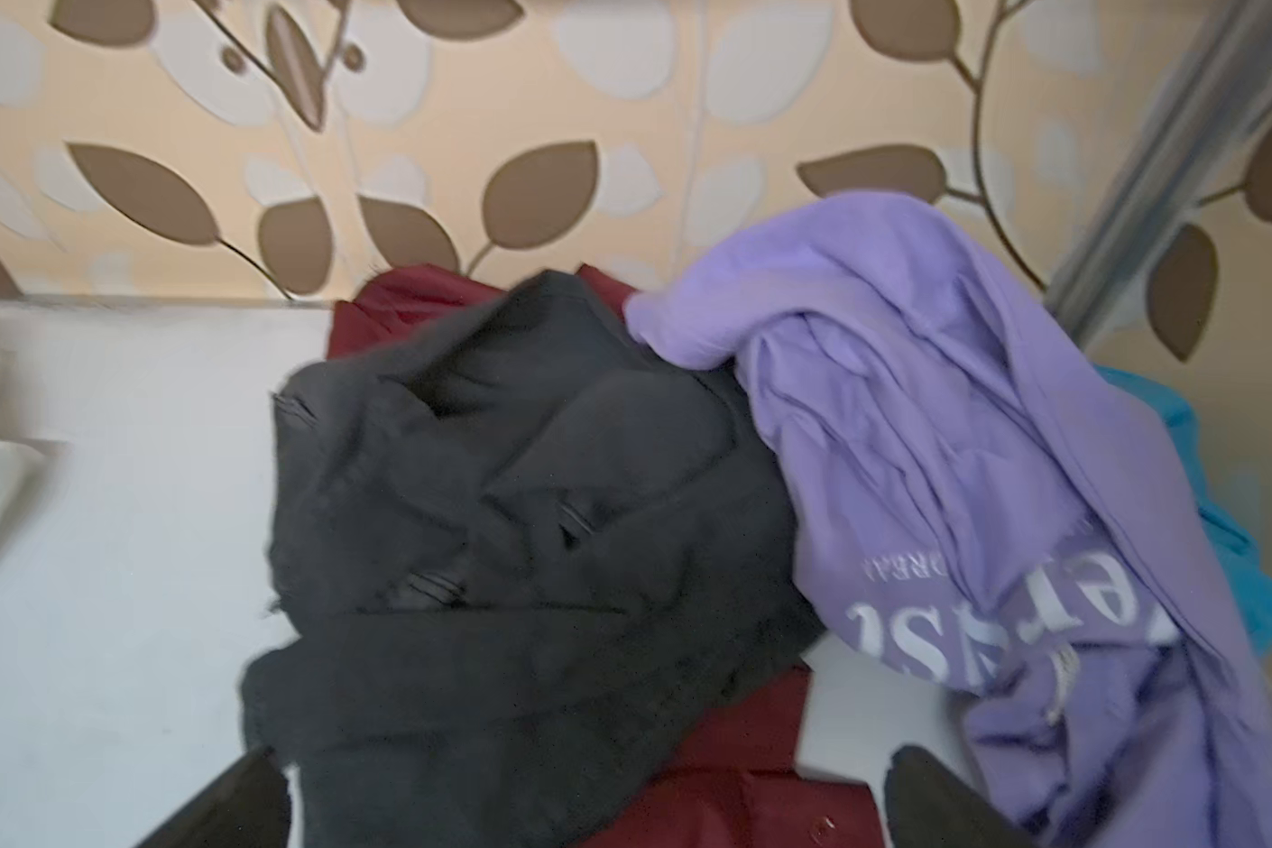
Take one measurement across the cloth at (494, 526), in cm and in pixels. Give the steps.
Real span ≈ 25.8 cm
Edge pixels: (441, 318), (575, 842)
Apparent span = √((575 - 441)² + (842 - 318)²) = 541 px
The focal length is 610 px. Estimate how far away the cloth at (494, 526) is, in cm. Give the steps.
Depth = focal length · real span / apparent span = 610 · 25.8 / 541 = 29.1 cm
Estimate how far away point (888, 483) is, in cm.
29.6
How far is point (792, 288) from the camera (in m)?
0.31
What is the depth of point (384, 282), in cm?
49.1
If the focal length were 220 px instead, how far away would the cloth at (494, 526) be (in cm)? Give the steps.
Depth = focal length · real span / apparent span = 220 · 25.8 / 541 = 10.5 cm
